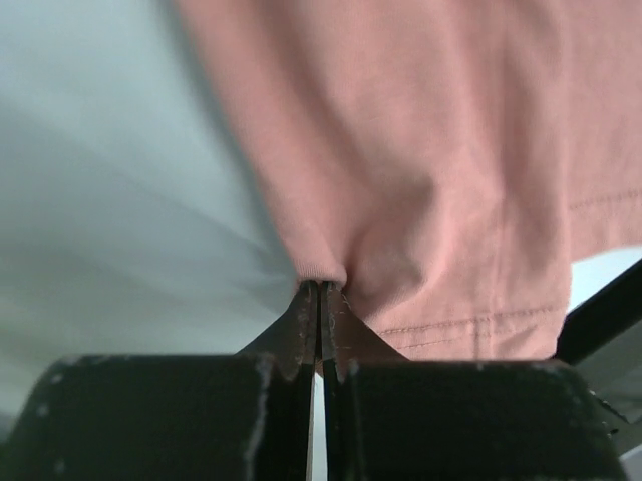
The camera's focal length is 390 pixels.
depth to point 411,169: 5.0 inches.
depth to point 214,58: 4.1 inches.
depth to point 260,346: 3.3 inches.
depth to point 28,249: 5.0 inches.
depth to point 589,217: 6.0 inches.
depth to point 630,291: 7.4 inches.
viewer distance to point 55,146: 4.4 inches.
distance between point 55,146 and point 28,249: 1.5 inches.
